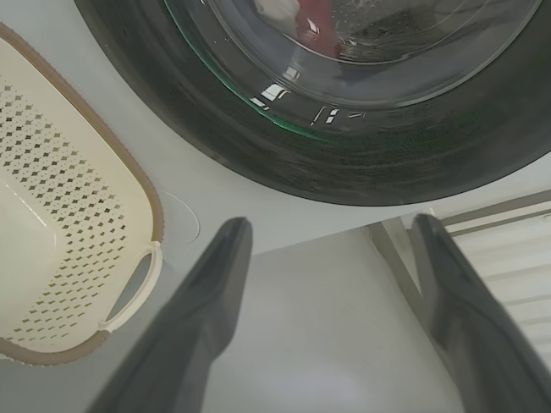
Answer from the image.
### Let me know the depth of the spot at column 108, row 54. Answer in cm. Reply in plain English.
Along the camera's viewing axis, the spot at column 108, row 54 is 39.8 cm out.

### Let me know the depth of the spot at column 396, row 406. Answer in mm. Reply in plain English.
Relative to the camera, the spot at column 396, row 406 sits at a depth of 1373 mm.

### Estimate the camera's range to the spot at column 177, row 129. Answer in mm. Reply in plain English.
Seen from the camera, the spot at column 177, row 129 lies at a depth of 435 mm.

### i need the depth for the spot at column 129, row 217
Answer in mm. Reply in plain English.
The spot at column 129, row 217 sits 521 mm from the camera.

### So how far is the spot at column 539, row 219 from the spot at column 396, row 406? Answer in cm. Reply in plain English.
Straight-line distance, the spot at column 539, row 219 to the spot at column 396, row 406: 100.5 cm.

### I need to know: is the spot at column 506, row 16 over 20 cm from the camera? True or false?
True.

